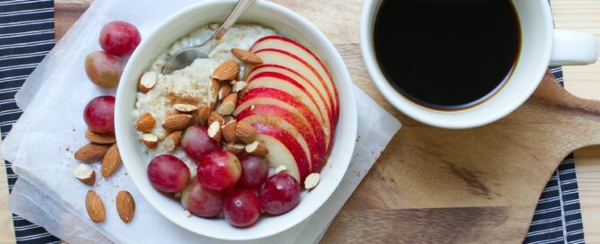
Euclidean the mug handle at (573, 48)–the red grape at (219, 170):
7.9 inches.
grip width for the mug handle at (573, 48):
0.9 inches.
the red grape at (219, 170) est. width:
0.8 inches.
